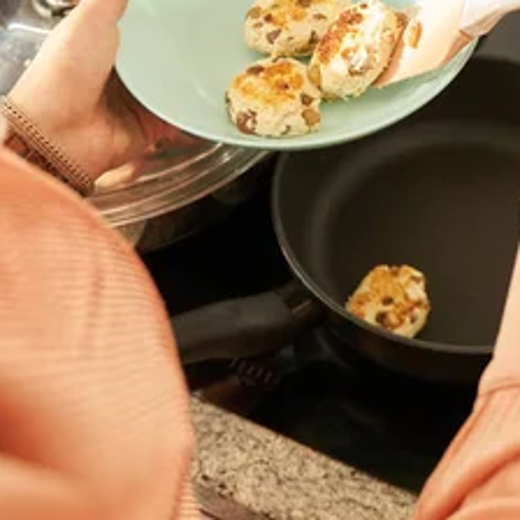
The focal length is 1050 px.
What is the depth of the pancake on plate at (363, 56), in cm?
78.1
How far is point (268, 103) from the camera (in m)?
0.757
